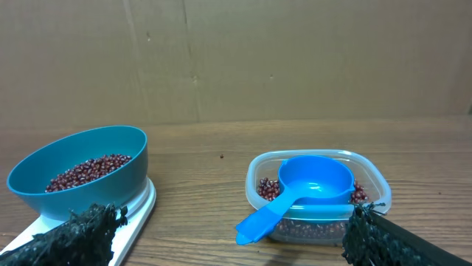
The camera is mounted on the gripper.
Find the left/right offset of the blue bowl near (122,140) relative to the tips of the gripper.
19 centimetres left to line up with the blue bowl near (122,140).
By how much should the gripper move forward to bring its tips level with the small blue scoop?
The small blue scoop: 20 centimetres.
What's the horizontal offset of the white scale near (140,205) from the tool tip in this view?
It comes to 13 centimetres left.
Is the white scale still farther away than 10 centimetres along the line the tool tip is pointing? (Y/N)
Y.
